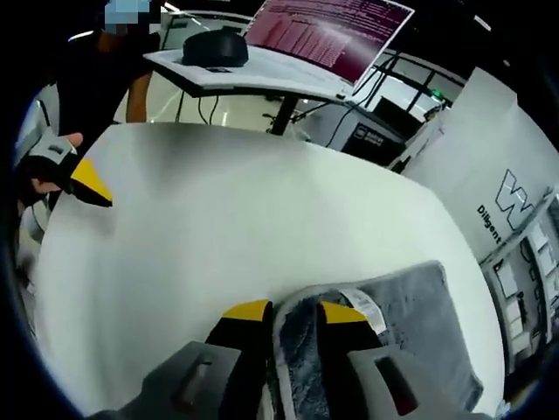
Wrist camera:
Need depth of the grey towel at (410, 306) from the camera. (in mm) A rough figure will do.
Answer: about 170mm
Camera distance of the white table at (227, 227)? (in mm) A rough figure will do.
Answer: about 170mm
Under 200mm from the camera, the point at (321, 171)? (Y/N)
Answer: N
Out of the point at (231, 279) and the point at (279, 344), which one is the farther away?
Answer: the point at (231, 279)
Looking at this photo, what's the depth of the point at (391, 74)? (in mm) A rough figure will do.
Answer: about 2604mm
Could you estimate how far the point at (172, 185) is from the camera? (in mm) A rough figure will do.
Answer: about 172mm
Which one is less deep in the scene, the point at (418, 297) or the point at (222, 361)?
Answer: the point at (222, 361)
